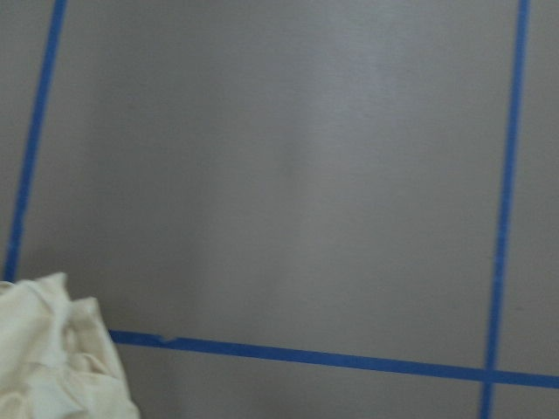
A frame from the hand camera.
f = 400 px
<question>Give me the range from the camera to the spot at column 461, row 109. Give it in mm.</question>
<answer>350 mm.</answer>
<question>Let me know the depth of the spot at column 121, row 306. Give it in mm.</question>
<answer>320 mm.</answer>
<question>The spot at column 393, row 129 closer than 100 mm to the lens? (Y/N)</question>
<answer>N.</answer>
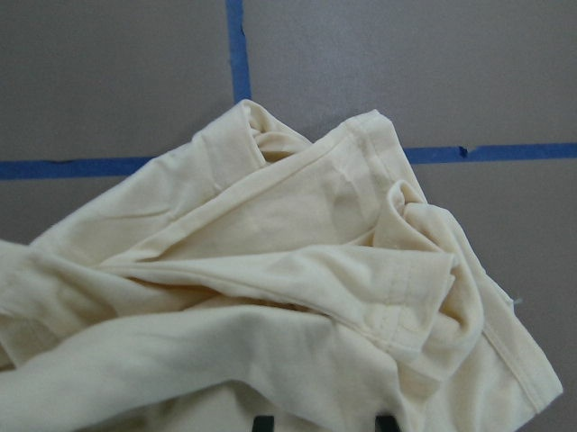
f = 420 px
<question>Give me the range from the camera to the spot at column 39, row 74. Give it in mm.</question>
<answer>220 mm.</answer>
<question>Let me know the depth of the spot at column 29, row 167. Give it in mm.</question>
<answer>210 mm.</answer>
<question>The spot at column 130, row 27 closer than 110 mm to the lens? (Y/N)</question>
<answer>N.</answer>
